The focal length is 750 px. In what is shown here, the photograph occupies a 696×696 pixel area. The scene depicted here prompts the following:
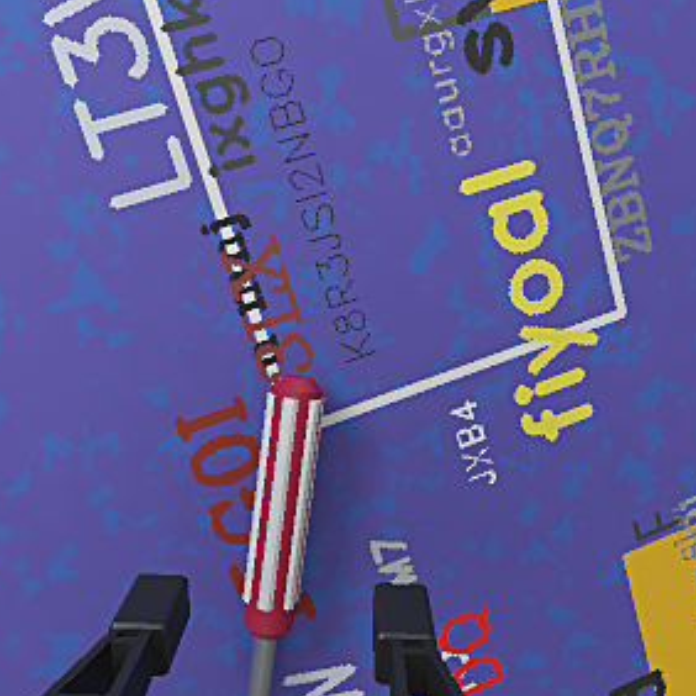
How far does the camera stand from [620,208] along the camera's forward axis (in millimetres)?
224

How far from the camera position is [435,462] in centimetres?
21.9

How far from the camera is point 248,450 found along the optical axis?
0.673 ft

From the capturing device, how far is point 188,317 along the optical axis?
0.647 ft

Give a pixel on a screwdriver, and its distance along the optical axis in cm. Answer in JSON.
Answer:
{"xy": [277, 536], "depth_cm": 19.4}

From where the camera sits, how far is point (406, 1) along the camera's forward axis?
0.20 meters

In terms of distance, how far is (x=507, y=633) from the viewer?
0.759 feet

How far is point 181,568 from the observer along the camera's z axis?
20.4 centimetres

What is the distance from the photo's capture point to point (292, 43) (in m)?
0.20
